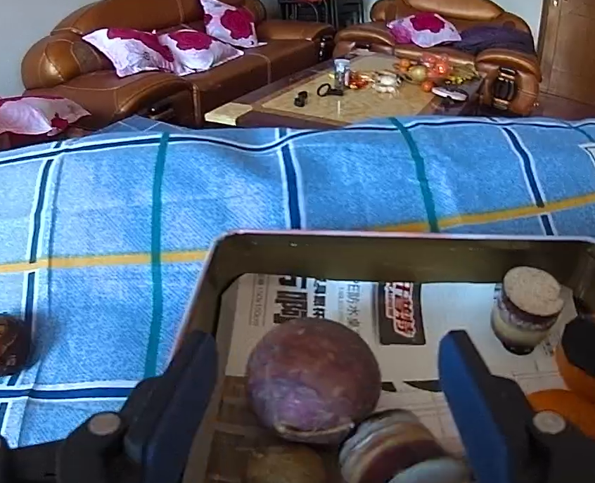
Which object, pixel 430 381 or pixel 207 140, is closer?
pixel 430 381

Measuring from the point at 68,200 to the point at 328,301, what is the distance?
0.541 ft

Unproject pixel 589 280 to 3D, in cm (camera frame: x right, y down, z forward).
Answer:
(16.1, 2.3, 19.8)

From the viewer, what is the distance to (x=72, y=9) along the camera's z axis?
81.55 inches

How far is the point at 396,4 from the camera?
126.20 inches

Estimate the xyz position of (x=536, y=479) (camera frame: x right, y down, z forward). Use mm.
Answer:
(42, 44, 61)

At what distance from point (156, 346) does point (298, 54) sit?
2.885 meters

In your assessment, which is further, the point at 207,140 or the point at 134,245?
the point at 207,140

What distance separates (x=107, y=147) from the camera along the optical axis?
9.93 inches

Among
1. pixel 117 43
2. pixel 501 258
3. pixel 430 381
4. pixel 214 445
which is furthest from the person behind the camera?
pixel 117 43

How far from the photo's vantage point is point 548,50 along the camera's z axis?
320.1cm

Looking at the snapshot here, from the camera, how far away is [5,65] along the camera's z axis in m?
1.828

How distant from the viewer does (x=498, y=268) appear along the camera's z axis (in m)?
0.207

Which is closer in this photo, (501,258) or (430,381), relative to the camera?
(430,381)

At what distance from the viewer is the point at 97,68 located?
6.339 feet

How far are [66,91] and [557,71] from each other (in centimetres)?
393.3

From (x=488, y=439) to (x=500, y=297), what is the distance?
0.416 ft

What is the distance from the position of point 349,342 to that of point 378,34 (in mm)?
3255

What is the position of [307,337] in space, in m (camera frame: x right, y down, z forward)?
(0.003, 0.033, 0.145)

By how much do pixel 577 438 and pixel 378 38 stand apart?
3.293m

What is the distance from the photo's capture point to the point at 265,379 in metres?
0.140

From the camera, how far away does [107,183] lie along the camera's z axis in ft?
0.787

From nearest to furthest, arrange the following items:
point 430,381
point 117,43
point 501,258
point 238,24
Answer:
point 430,381 < point 501,258 < point 117,43 < point 238,24
